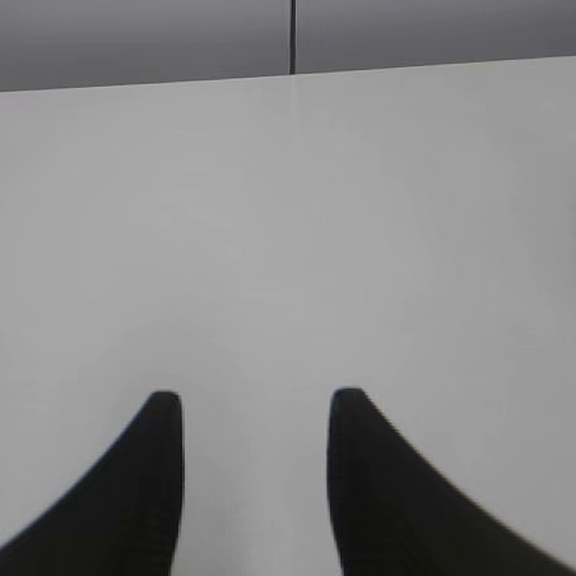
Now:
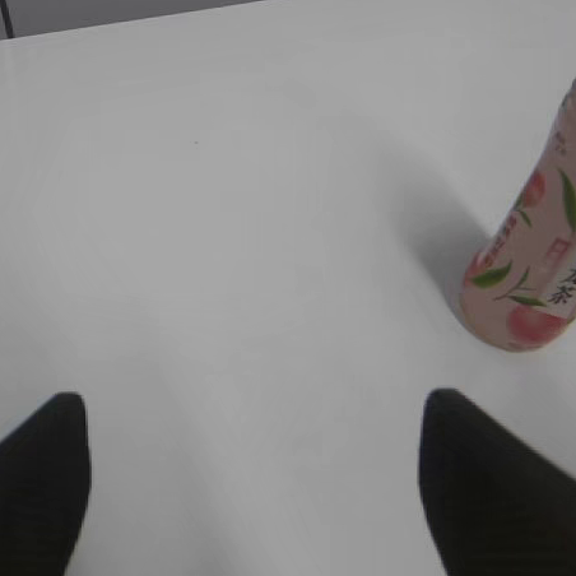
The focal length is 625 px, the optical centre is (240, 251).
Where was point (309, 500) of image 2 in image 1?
[457, 396]
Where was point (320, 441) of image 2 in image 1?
[472, 364]
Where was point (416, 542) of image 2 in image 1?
[536, 439]
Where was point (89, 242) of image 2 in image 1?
[320, 215]
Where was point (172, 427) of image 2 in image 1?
[365, 334]
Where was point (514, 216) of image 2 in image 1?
out of view
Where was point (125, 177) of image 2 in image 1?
[349, 177]
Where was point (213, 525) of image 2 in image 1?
[386, 394]
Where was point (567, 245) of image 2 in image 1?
out of view
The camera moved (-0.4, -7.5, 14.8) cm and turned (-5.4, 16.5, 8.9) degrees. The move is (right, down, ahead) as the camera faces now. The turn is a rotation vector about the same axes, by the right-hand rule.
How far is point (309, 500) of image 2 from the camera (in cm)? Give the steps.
In image 1: (457, 396)
Lens distortion: small
Corrected for the turn = (457, 396) rotated by (5.4, -16.5, -8.9) degrees = (281, 309)
Disparity in y = 309 - 500 = -191 px
Pixels from centre = 309 - 251 = 58 px
Depth = (focal length × move down - pixels from centre × move ahead) / disparity = (625 × (-7.5) - 58 × 14.8) / (-191) = (-4687.5 - 858.4) / (-191) = -5545.9 / (-191) = 29.0 cm
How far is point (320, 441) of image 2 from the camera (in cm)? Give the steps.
In image 1: (472, 364)
Lens distortion: small
Corrected for the turn = (472, 364) rotated by (5.4, -16.5, -8.9) degrees = (290, 278)
Disparity in y = 278 - 441 = -163 px
Pixels from centre = 278 - 251 = 27 px
Depth = (focal length × move down - pixels from centre × move ahead) / disparity = (625 × (-7.5) - 27 × 14.8) / (-163) = (-4687.5 - 399.6) / (-163) = -5087.1 / (-163) = 31.2 cm
